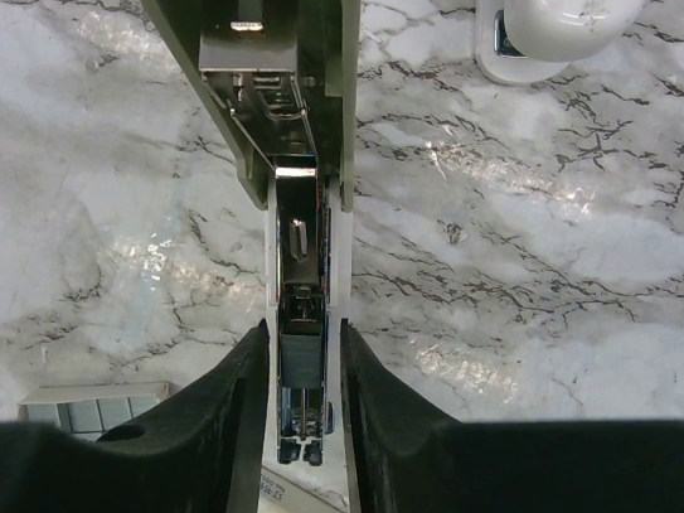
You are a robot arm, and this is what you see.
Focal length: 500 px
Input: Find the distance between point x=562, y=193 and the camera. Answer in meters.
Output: Around 0.171 metres.
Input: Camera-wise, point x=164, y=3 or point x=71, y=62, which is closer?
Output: Point x=164, y=3.
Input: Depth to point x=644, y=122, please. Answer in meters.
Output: Around 0.166 metres.
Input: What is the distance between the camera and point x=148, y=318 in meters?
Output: Around 0.184 metres.
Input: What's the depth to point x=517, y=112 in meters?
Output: Around 0.167 metres.
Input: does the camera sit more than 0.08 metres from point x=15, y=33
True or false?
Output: True.
